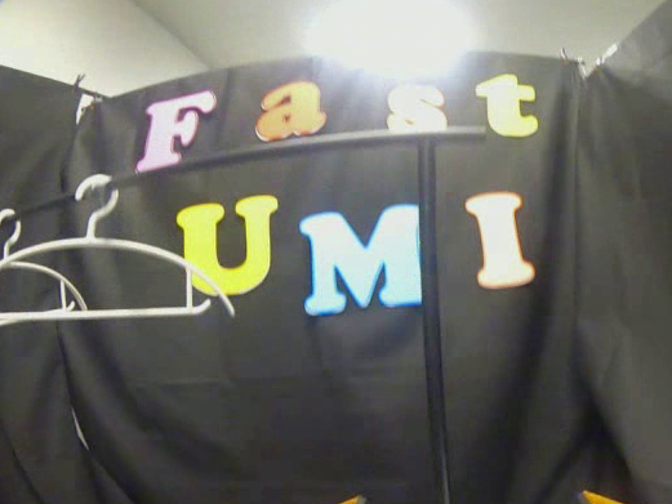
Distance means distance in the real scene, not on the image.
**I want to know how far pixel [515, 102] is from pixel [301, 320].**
40.9 inches

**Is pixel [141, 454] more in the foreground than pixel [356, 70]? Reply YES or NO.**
YES

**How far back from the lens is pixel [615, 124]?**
36.9 inches

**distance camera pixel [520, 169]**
45.5 inches

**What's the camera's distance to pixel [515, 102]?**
47.8 inches

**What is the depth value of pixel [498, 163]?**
46.2 inches

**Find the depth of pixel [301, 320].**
45.8 inches

